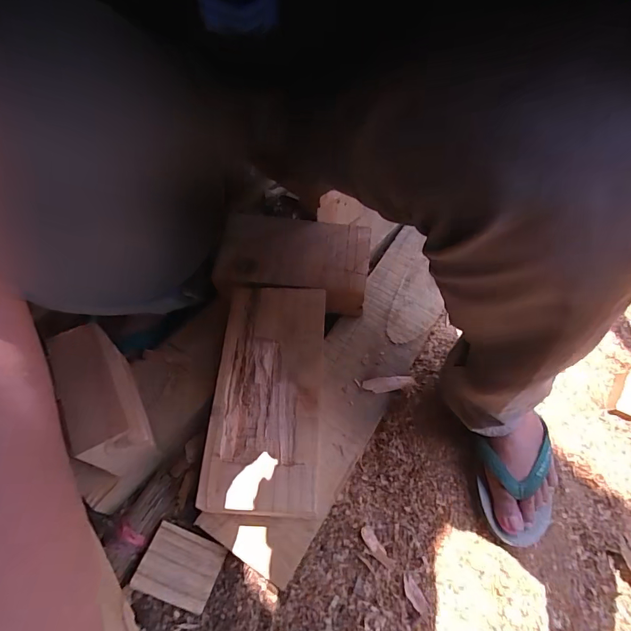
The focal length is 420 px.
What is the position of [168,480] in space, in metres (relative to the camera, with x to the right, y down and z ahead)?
(-0.176, 0.197, 0.498)

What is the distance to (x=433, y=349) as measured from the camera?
24.56 inches

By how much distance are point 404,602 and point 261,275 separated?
1.389 feet

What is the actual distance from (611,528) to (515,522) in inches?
5.92

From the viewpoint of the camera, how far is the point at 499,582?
0.497m

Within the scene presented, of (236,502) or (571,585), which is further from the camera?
(571,585)

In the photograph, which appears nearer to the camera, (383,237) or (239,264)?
(239,264)

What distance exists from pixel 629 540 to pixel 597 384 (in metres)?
0.217

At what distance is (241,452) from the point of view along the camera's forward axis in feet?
1.440

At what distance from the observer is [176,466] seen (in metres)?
0.507

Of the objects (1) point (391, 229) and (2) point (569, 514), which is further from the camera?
(1) point (391, 229)

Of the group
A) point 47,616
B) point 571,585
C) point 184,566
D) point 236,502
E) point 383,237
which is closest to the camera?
point 47,616

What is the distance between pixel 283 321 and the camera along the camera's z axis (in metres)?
0.508

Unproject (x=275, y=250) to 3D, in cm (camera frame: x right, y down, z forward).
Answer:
(-5.4, -8.8, 56.5)

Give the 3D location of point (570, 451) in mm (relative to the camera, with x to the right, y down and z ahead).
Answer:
(355, 190, 580)

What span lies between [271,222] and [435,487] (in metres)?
0.422

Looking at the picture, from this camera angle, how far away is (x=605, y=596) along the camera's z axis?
1.646ft

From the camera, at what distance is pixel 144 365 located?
21.07 inches

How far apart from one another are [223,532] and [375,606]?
0.639 feet

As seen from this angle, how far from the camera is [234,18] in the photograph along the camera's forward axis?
0.213 meters

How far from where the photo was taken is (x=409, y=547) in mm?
502

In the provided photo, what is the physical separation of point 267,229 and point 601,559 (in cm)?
60.5

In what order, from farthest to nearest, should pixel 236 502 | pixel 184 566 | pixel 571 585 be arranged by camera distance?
pixel 571 585 → pixel 184 566 → pixel 236 502
